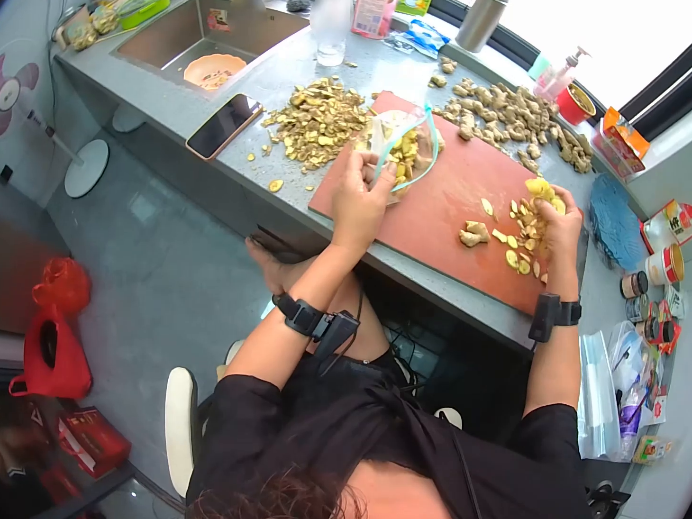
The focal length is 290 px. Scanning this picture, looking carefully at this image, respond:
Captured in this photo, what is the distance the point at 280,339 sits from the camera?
331 mm

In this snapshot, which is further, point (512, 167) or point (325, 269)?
point (512, 167)

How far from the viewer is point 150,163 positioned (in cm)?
112.7

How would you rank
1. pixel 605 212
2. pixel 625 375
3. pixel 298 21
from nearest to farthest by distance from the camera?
pixel 625 375 < pixel 605 212 < pixel 298 21

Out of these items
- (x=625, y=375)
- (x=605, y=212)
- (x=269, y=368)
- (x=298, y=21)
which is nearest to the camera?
(x=269, y=368)

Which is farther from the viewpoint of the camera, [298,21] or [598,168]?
[298,21]

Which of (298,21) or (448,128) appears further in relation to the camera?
(298,21)

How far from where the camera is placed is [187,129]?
0.446m

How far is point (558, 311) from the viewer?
32.3cm

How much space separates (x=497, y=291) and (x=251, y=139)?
1.601 ft

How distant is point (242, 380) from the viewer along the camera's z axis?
31.1 centimetres

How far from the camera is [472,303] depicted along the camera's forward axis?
0.428 m

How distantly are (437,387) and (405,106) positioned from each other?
1016 millimetres

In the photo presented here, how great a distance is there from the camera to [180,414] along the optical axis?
47.4 centimetres

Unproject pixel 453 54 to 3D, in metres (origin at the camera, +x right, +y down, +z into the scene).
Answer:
(0.270, -0.537, 0.584)

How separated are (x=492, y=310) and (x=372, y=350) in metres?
0.243

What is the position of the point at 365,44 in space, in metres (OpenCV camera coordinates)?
(0.034, -0.521, 0.566)

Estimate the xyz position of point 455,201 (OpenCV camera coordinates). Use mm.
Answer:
(184, -97, 460)

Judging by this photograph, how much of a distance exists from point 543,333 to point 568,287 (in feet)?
0.251

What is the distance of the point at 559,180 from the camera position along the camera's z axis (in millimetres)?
543

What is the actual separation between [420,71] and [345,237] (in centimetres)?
88.6

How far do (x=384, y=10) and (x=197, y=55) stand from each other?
0.723 m

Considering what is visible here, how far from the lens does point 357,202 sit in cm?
33.2
